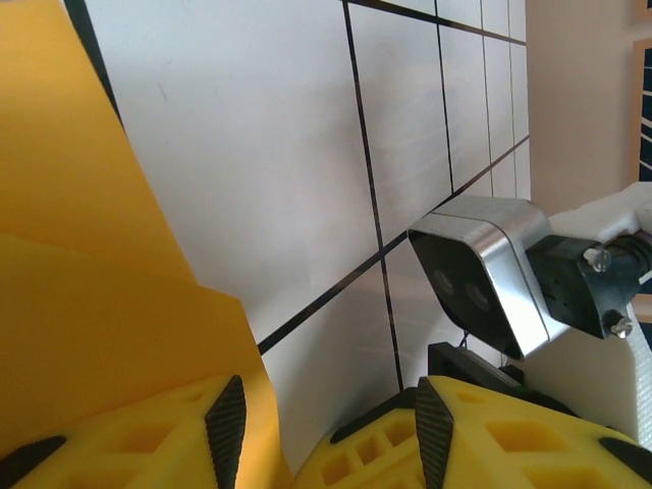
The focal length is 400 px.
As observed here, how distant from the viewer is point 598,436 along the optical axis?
63 mm

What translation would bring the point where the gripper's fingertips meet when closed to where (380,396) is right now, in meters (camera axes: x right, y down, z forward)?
(0.023, 0.032, 0.084)

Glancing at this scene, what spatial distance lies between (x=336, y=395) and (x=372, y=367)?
0.027 m

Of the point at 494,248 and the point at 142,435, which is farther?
the point at 494,248

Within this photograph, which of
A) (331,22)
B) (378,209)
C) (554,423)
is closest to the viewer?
(554,423)

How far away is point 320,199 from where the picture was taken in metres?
0.137

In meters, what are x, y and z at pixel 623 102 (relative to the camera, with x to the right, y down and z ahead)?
(0.354, -0.170, 0.470)

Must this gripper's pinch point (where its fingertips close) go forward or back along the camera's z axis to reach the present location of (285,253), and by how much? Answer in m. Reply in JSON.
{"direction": "forward", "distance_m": 0.029}

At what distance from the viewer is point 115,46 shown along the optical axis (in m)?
0.079

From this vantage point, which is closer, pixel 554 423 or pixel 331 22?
pixel 554 423

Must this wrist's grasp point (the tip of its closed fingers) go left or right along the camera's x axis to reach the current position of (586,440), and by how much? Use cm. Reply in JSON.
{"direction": "right", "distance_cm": 4.0}

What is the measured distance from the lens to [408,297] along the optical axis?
198mm

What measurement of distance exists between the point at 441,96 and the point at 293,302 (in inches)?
6.49

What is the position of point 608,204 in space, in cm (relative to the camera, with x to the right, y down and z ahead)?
(8.0, -1.2, 11.1)

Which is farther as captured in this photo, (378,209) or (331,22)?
(378,209)

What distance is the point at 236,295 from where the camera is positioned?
0.108m

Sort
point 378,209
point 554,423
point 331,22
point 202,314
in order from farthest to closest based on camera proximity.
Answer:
1. point 378,209
2. point 331,22
3. point 202,314
4. point 554,423

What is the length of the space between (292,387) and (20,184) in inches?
3.62

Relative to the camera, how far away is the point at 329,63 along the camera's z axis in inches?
5.48

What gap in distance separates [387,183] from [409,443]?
0.103m

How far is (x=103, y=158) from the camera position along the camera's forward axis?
0.076m

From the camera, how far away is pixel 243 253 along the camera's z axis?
10.9 centimetres

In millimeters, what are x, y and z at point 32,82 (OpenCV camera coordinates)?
(-48, -27, 66)

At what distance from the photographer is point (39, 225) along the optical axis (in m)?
0.068

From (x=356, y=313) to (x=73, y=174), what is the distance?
0.111m

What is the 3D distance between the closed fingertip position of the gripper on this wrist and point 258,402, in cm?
2.8

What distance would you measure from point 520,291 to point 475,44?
0.799 ft
